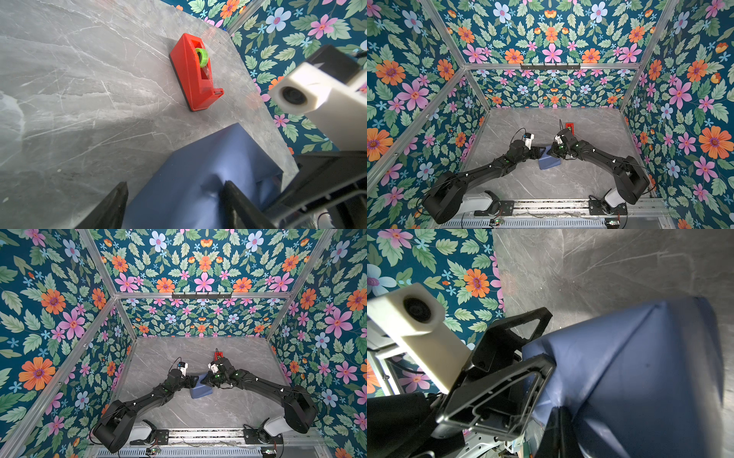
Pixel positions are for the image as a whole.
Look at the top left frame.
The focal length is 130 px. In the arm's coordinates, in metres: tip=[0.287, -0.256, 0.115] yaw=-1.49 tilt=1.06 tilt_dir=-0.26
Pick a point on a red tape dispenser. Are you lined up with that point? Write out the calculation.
Red tape dispenser: pixel (195, 75)
Going straight down, the gripper lands at: (174, 189)
Offset right in the image ≈ 0.088 m
Offset up in the image ≈ 0.202 m
Image right, in the arm's axes = (cos(yaw), sin(yaw)) = (cos(-1.49), sin(-1.49)) = (0.081, -0.997)
Image up, in the arm's axes = (-sin(yaw), cos(yaw)) = (0.997, 0.081)
Move = offset right × image right + offset up × image up = 0.088 × (0.081, -0.997) + 0.202 × (0.997, 0.081) = (0.209, -0.071) m
Goal = tip + move = (0.287, -0.256) + (0.209, -0.071) = (0.496, -0.327) m
Distance to move = √(0.209² + (-0.071)²) = 0.221 m
Lined up (within 0.02 m)? 0.221 ≥ 0.02, so no
